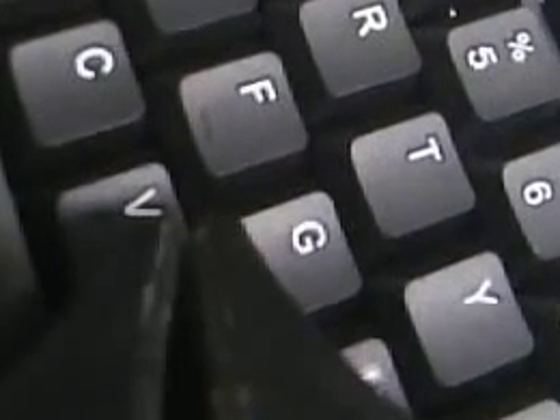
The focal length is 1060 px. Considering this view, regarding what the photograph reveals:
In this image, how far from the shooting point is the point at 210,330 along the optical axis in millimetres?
92

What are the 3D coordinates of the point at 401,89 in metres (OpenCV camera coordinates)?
(0.016, -0.016, 0.143)

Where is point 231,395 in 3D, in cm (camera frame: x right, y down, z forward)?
(-0.4, 1.3, 8.1)

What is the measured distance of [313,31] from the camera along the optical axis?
0.139 meters

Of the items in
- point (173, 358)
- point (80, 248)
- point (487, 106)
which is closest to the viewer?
point (173, 358)

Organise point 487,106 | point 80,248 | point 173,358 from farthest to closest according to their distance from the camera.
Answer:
point 487,106
point 80,248
point 173,358

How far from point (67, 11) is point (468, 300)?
0.062 m

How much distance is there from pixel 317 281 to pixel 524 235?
29 mm

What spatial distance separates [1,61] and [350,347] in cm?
5.5

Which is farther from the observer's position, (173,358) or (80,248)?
(80,248)

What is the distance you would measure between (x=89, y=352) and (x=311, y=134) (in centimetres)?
6.0

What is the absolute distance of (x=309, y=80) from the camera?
138 mm

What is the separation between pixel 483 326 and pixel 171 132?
0.046m

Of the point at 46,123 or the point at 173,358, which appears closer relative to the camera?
the point at 173,358

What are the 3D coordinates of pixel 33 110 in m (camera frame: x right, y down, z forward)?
(-0.029, -0.012, 0.125)

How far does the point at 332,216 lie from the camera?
136mm

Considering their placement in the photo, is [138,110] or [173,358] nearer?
[173,358]

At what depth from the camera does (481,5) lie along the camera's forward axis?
0.151 metres

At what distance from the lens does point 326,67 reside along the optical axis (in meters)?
0.139

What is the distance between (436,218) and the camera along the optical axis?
14.1 cm

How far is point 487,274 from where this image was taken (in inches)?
5.61

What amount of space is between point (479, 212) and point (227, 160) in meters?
0.036

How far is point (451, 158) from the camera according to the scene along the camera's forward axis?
14.3 cm
